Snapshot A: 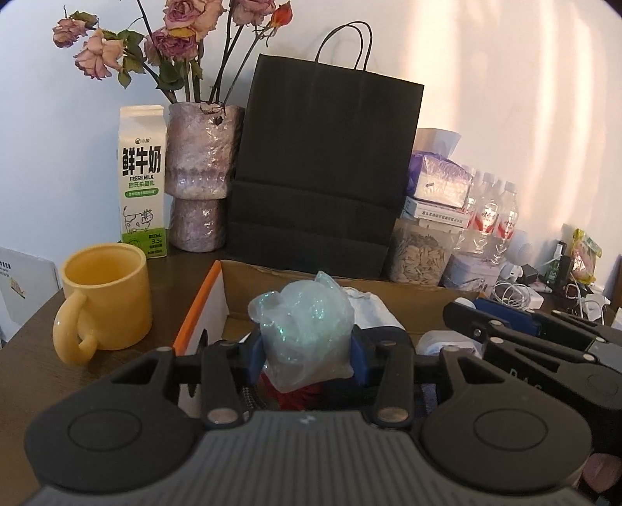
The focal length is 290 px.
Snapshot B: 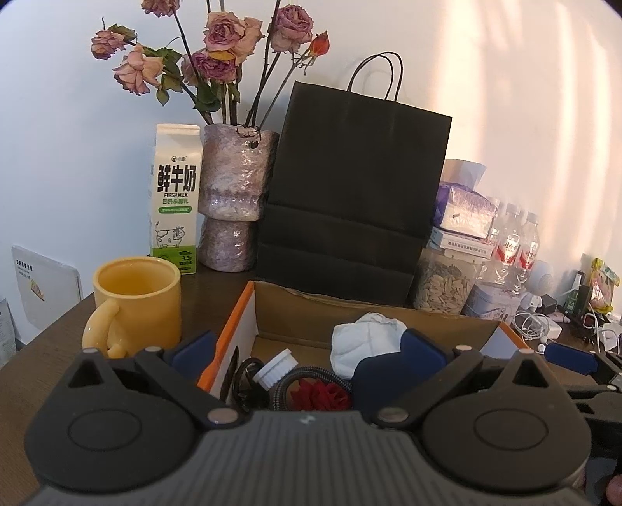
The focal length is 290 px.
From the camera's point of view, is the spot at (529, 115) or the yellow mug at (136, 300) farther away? The spot at (529, 115)
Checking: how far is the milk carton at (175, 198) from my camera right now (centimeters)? 38.9cm
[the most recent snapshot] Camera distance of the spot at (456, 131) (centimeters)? 48.1cm
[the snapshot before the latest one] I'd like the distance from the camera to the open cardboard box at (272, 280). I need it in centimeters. 30.8cm
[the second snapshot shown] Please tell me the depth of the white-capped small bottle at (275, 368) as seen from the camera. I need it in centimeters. 22.0cm
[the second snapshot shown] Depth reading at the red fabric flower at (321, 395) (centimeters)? 21.1cm
